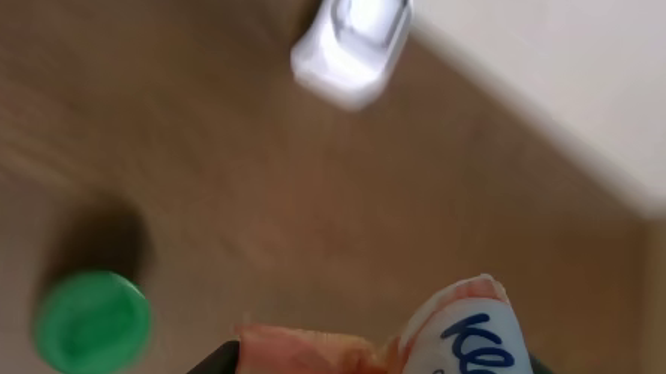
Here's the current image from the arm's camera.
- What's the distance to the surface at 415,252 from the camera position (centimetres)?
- 57.2 cm
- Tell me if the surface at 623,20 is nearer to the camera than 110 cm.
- yep
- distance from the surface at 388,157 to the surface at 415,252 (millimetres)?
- 116 mm
